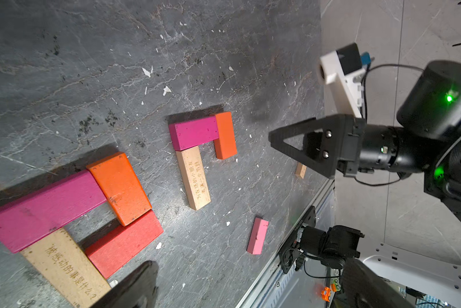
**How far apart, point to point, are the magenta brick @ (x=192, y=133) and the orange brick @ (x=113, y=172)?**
Approximately 9 cm

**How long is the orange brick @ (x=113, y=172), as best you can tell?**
Approximately 6 cm

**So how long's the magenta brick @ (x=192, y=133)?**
Approximately 6 cm

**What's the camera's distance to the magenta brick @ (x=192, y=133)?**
Approximately 23 cm

